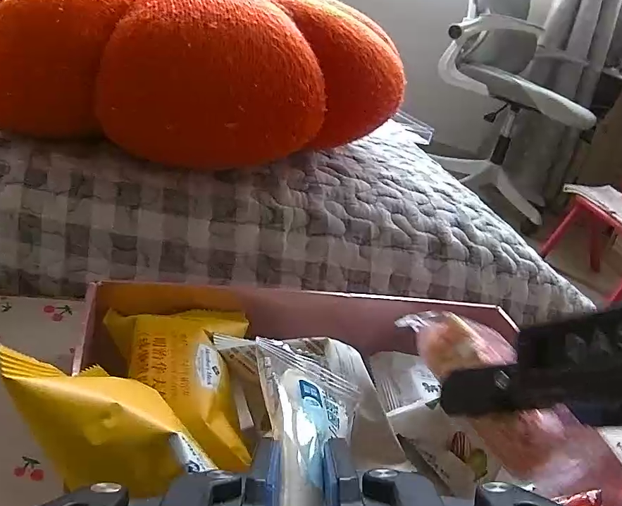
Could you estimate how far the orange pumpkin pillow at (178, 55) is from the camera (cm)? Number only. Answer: 27.6
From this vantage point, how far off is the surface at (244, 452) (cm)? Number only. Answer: 18.9
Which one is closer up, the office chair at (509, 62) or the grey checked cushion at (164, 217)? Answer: grey checked cushion
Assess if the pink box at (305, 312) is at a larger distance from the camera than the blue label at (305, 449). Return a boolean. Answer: True
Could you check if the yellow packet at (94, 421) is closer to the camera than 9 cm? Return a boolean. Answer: False
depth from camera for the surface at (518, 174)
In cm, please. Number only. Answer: 202.4
